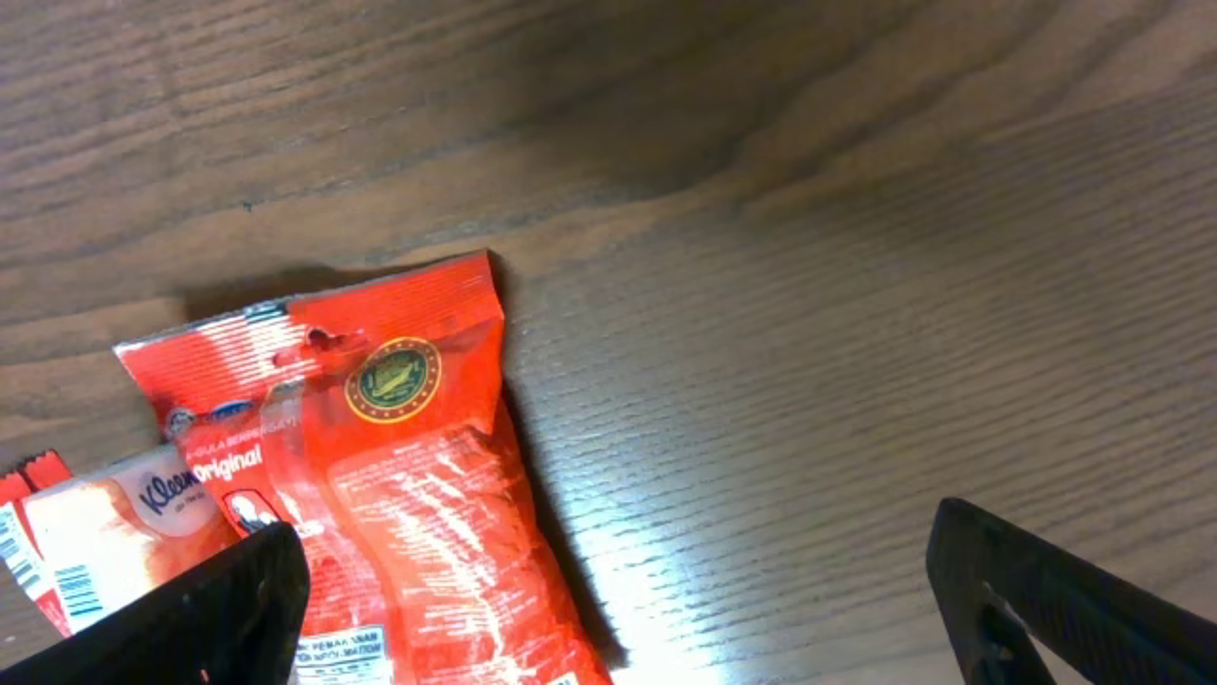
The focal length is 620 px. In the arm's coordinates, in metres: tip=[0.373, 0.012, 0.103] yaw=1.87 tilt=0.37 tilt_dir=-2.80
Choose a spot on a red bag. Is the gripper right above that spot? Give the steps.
Red bag: pixel (328, 400)
Spot straight below the gripper: (608, 424)
Error right in the image ~ -0.082 m
Error up in the image ~ 0.011 m
Image right, in the arm's axes = (cos(yaw), sin(yaw)) = (cos(1.87), sin(1.87)) = (-0.295, 0.956)
Image up, in the arm's axes = (-sin(yaw), cos(yaw)) = (-0.956, -0.295)
Move = error right * image right + error up * image up = -0.082 * (-0.295, 0.956) + 0.011 * (-0.956, -0.295) = (0.014, -0.082) m
Goal = tip + move = (0.373, 0.012) + (0.014, -0.082) = (0.387, -0.070) m
Distance to move = sqrt(0.014**2 + (-0.082)**2) = 0.083 m
Lined up (within 0.02 m)? 0.083 >= 0.02, so no
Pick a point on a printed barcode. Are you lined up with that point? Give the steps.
Printed barcode: pixel (82, 602)
Spot straight below the gripper: (608, 424)
Error right in the image ~ -0.138 m
Error up in the image ~ -0.039 m
Image right, in the arm's axes = (cos(yaw), sin(yaw)) = (cos(1.87), sin(1.87)) = (-0.295, 0.956)
Image up, in the arm's axes = (-sin(yaw), cos(yaw)) = (-0.956, -0.295)
Move = error right * image right + error up * image up = -0.138 * (-0.295, 0.956) + (-0.039) * (-0.956, -0.295) = (0.078, -0.120) m
Goal = tip + move = (0.373, 0.012) + (0.078, -0.120) = (0.451, -0.108) m
Distance to move = sqrt(0.078**2 + (-0.120)**2) = 0.143 m
Lined up (within 0.02 m)? 0.143 >= 0.02, so no
